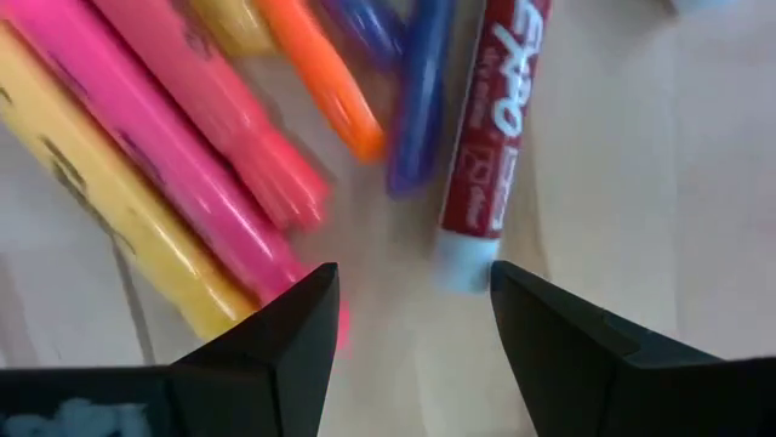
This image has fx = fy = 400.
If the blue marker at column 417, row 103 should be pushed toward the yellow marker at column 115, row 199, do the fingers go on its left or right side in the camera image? right
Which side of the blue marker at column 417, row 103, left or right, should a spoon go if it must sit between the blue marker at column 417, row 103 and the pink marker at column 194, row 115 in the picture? left
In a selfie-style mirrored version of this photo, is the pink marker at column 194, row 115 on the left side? no
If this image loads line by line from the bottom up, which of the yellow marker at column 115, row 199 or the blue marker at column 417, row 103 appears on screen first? the yellow marker
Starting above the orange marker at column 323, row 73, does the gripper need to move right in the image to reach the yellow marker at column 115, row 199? no
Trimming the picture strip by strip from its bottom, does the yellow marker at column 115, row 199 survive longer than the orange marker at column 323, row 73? no
